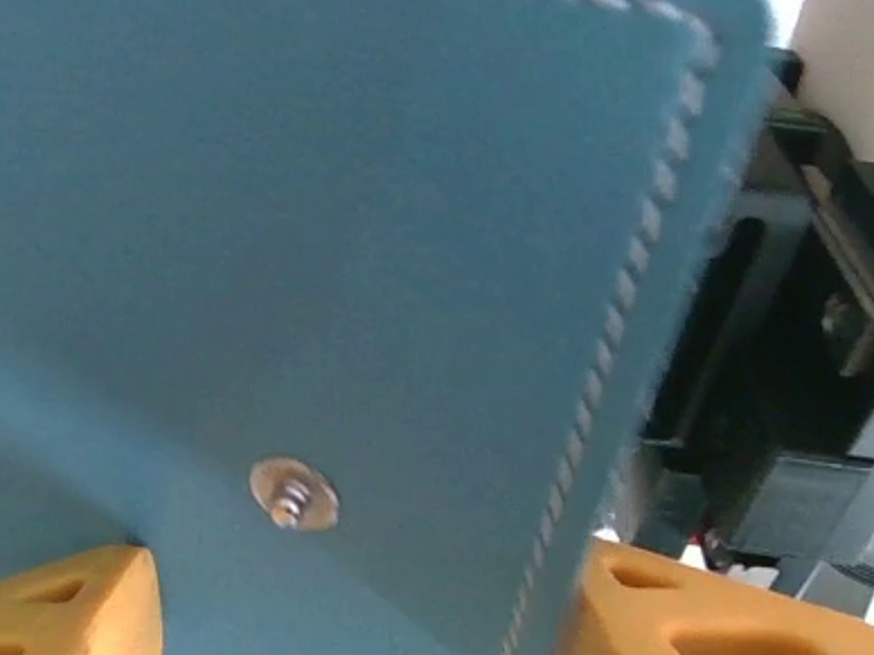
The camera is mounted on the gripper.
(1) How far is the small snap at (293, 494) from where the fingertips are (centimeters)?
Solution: 1.9cm
